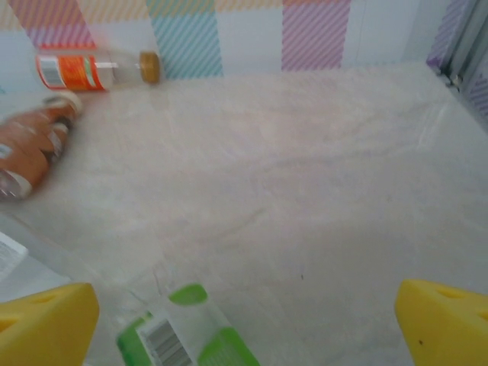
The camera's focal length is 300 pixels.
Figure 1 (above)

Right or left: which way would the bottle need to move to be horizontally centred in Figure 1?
right
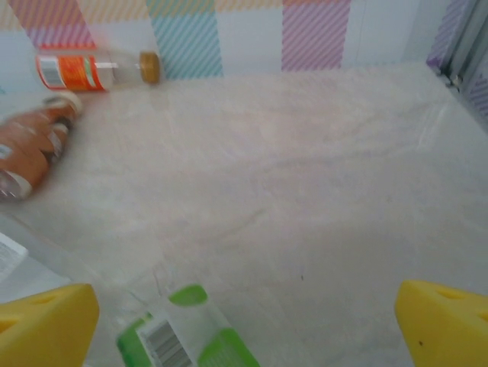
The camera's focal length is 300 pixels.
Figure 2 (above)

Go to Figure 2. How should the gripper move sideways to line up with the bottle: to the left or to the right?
left
